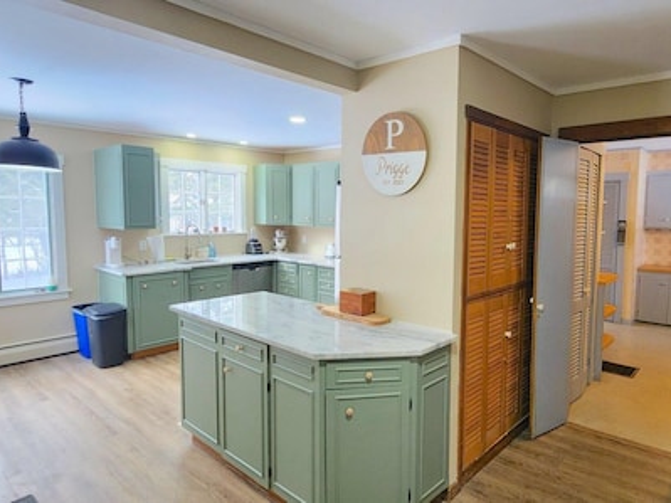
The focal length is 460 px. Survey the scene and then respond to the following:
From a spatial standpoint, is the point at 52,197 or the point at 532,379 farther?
the point at 52,197

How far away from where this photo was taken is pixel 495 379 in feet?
9.25

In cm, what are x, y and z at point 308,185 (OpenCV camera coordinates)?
(-32, -87, 622)

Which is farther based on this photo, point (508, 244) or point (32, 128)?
point (32, 128)

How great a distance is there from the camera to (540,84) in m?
2.97

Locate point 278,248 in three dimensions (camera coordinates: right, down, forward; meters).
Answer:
(-0.78, -0.05, 6.77)

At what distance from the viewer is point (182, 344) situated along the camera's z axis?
3128mm

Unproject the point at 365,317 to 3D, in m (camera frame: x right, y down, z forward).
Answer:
(0.19, 0.38, 2.66)

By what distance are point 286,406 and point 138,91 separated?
267cm

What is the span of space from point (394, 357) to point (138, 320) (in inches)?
144

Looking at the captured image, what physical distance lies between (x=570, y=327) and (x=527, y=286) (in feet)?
1.78

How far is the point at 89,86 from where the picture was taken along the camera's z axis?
11.7 ft

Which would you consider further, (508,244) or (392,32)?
(508,244)

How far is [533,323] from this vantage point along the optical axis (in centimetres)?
298

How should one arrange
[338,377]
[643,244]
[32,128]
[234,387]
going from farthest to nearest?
[643,244] → [32,128] → [234,387] → [338,377]

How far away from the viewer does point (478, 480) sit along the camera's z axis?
8.61ft

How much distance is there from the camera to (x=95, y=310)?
4837 millimetres

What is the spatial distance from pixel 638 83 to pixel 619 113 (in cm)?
20

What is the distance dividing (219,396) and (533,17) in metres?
2.58

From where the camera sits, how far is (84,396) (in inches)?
162

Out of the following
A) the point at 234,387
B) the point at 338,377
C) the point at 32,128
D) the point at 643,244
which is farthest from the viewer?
the point at 643,244

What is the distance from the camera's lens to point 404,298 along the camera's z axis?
2609 mm

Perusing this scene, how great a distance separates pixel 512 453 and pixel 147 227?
424 cm
